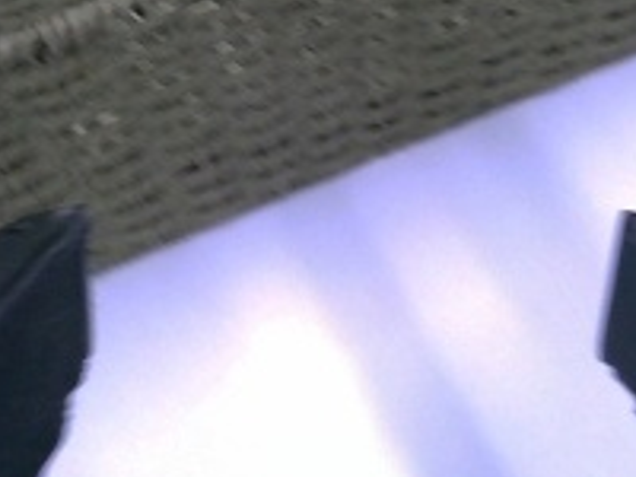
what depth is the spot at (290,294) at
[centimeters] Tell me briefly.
From the lens, the spot at (290,294) is about 26.1 cm away.

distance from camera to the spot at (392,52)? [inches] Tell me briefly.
The estimated depth of the spot at (392,52) from the camera is 9.4 in.

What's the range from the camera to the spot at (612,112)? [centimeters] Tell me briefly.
From the viewpoint of this photo, the spot at (612,112) is 29.1 cm away.

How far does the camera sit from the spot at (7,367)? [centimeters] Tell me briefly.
In this image, the depth of the spot at (7,367) is roughly 7.2 cm.

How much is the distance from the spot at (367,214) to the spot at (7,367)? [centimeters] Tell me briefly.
As the crow flies, the spot at (367,214) to the spot at (7,367) is 21.2 cm.

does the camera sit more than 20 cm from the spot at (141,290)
Yes.

